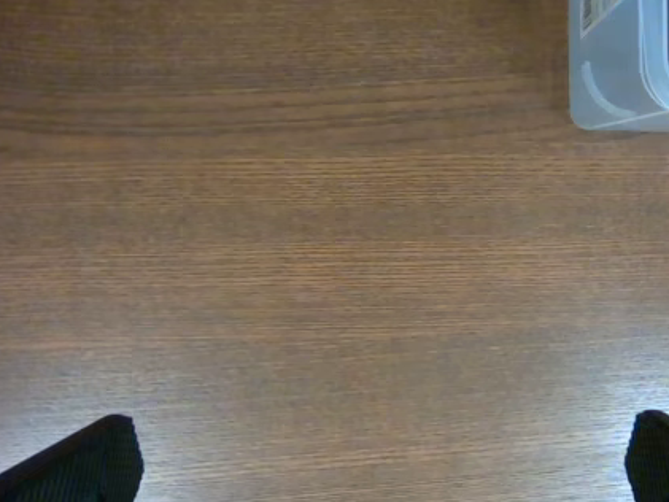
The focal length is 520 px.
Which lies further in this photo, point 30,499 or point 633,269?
point 633,269

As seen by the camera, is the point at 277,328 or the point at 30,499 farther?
the point at 277,328

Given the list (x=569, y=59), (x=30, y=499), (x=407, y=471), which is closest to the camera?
(x=30, y=499)

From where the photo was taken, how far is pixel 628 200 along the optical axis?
0.264m

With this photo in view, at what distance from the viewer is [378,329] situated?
0.901ft

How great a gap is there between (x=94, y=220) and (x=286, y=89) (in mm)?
120

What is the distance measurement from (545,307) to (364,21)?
0.179m

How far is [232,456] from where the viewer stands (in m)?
0.282

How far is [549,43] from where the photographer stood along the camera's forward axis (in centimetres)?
26.2

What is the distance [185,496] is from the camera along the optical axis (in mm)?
285

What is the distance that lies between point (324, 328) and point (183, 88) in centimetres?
14.3

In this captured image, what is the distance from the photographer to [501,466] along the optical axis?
275 mm

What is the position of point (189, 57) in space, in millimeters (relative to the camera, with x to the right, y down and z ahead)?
(-73, -98, 273)

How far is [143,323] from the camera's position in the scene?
28.1cm

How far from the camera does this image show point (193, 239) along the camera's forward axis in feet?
0.910

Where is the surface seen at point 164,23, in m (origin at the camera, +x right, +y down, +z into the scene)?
(-0.085, -0.116, 0.272)

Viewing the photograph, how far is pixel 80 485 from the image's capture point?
0.082 m

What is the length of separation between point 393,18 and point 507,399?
21.2 centimetres

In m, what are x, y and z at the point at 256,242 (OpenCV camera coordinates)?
(-0.040, -0.004, 0.275)

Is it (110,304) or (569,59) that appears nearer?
(569,59)

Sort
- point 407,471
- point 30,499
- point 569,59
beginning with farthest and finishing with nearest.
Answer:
1. point 407,471
2. point 569,59
3. point 30,499

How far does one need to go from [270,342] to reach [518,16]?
0.707 feet
